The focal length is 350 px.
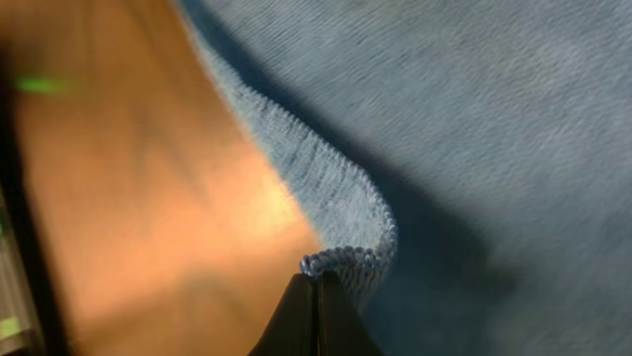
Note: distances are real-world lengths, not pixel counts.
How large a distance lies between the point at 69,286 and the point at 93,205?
0.259ft

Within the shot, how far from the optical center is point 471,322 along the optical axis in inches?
5.14

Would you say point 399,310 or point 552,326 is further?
point 399,310

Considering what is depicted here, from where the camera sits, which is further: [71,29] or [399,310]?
[71,29]

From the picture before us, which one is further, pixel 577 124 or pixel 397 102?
pixel 397 102

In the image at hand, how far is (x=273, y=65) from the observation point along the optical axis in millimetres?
162

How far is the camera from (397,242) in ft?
0.462

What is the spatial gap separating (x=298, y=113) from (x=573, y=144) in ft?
0.336

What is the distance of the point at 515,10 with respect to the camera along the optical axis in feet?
0.376

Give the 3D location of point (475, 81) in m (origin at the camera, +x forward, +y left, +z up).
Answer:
(0.122, -0.056, 0.034)

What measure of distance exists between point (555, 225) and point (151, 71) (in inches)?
8.37

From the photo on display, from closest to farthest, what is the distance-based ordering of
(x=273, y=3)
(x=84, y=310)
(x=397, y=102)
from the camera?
(x=397, y=102) → (x=273, y=3) → (x=84, y=310)

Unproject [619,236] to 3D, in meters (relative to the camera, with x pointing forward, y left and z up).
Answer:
(0.107, -0.092, -0.018)

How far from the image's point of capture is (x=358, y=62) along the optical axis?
0.467 feet

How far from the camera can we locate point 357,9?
14.0 cm

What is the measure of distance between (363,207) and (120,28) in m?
0.192

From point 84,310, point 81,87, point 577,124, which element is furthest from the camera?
point 84,310

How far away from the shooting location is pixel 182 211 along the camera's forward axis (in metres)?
0.202

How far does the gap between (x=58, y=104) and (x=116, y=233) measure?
113 mm

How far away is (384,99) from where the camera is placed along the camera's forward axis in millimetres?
138

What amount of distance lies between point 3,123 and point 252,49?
0.286 metres

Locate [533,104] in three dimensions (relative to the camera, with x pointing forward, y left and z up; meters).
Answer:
(0.115, -0.071, 0.024)

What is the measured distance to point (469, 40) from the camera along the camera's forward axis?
12.2 centimetres
